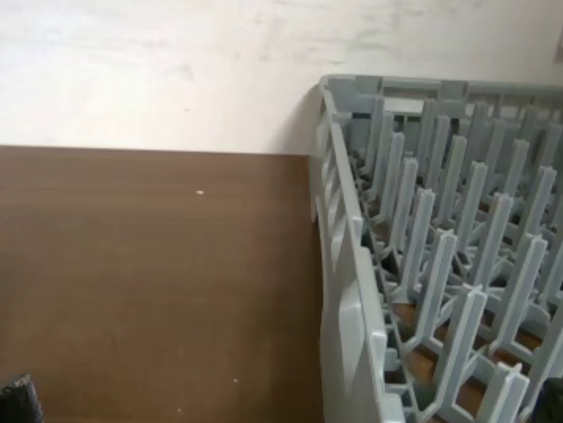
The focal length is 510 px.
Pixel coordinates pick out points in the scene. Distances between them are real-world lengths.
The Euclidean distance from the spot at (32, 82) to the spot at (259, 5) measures 0.271 m.
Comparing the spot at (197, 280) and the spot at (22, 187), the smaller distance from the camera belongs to the spot at (197, 280).
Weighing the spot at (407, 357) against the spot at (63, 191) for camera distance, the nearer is the spot at (407, 357).
